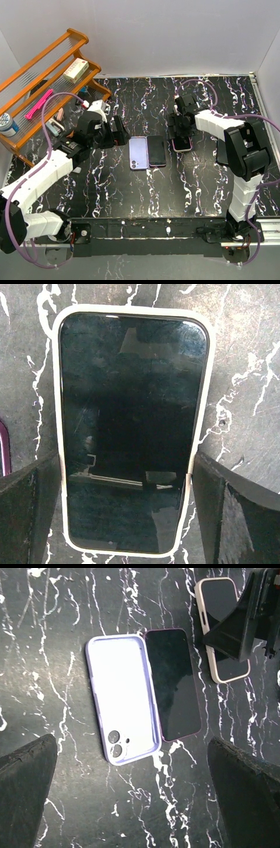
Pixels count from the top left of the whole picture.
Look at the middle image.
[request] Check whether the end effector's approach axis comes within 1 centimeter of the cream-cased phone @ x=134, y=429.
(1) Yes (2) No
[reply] (2) No
